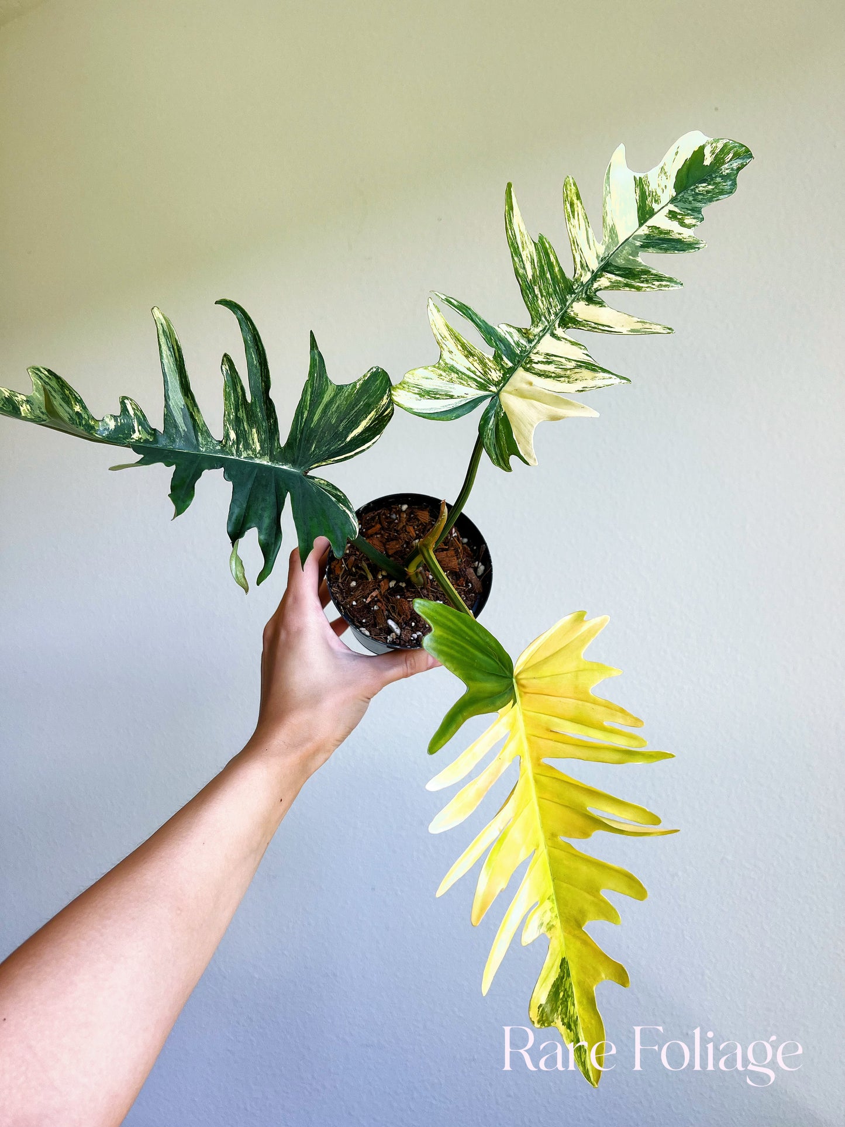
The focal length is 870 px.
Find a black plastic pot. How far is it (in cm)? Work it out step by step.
Location: (462, 532)
Endpoints: (354, 634), (464, 513)
Size in pixels = √((464 - 354)² + (634 - 513)²) = 164 px
Actual size ≈ 10.3 cm
Distance = focal length × actual size / size in pixels = 870 × 10.3 / 164 = 54.6 cm
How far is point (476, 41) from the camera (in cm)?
72.9
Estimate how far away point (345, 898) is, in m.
0.722
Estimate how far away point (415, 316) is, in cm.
75.0
